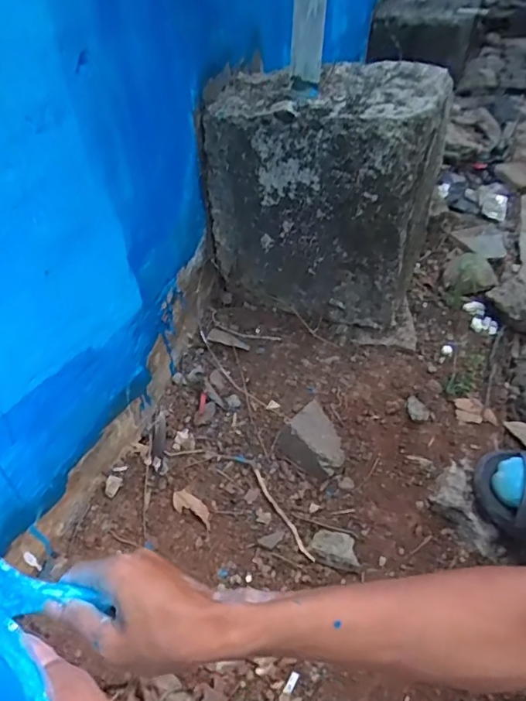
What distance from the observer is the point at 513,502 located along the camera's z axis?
639 mm

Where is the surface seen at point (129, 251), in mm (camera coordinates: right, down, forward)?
(-152, -113, 615)

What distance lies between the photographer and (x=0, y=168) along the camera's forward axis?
1.379ft

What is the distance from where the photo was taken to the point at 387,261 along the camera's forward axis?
0.71 meters

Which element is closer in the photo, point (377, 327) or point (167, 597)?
point (167, 597)

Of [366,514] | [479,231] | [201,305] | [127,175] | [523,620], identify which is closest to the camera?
[523,620]

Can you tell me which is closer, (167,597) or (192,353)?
(167,597)

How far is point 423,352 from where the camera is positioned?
2.680 feet

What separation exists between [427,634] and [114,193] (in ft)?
1.60

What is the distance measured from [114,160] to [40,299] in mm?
168

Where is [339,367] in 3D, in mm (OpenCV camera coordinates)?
(108, 23, 758)

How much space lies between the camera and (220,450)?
27.15 inches

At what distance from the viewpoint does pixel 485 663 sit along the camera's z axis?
343 millimetres

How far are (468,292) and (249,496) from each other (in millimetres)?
506

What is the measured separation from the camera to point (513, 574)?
1.191 ft

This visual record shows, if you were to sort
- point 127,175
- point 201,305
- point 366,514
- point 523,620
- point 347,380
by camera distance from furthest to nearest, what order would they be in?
1. point 201,305
2. point 347,380
3. point 366,514
4. point 127,175
5. point 523,620

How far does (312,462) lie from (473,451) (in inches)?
8.66

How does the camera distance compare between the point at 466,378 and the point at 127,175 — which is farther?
the point at 466,378

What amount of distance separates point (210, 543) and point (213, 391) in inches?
8.21

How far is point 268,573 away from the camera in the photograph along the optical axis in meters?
0.60

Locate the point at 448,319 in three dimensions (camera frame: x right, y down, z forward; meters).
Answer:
(0.299, -0.050, 0.868)

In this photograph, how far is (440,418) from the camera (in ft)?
2.40

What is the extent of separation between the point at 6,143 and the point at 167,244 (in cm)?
27.8
